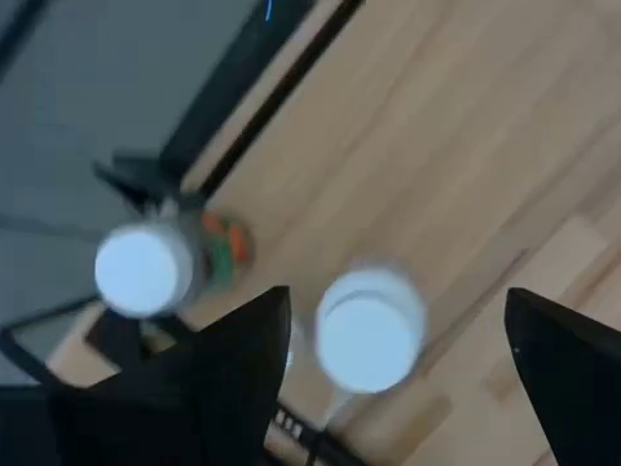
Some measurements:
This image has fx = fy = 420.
The straight-line distance between the gripper tips and the white cap at (142, 256) is 18 cm.
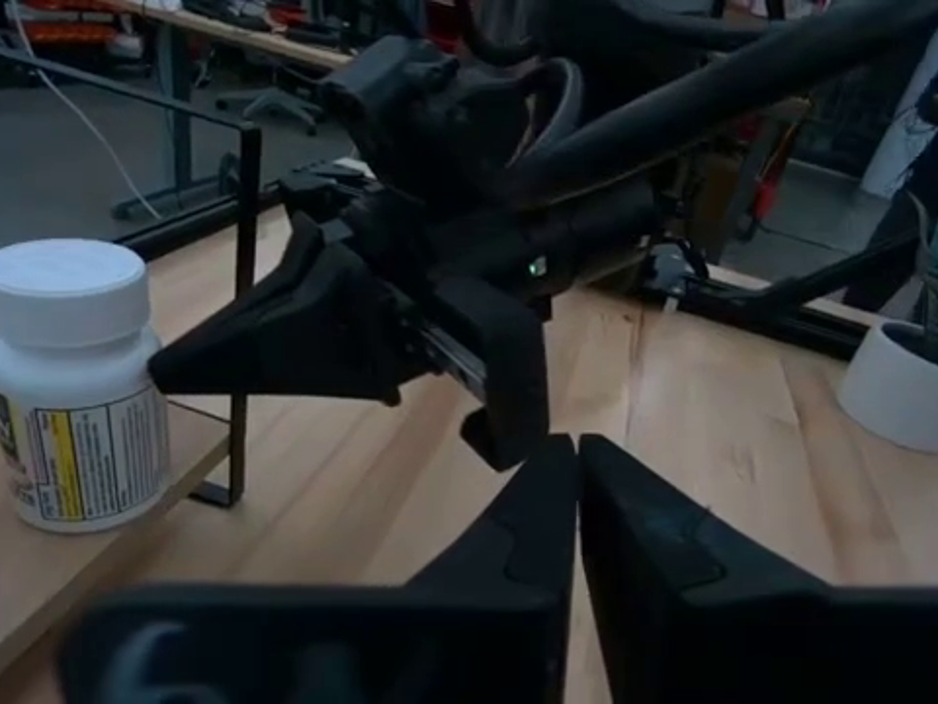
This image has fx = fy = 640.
The straight-line distance between the gripper tips and the medicine bottle at (79, 407) is 17 cm.
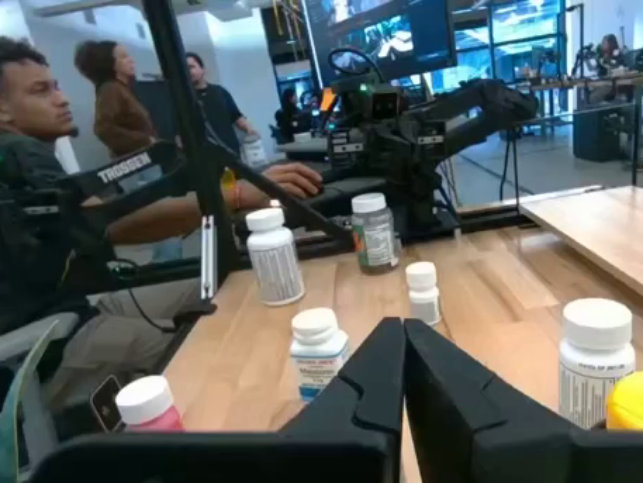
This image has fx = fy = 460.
The straight-line distance between the gripper tips and the small white bottle at (320, 340) is 29 cm.
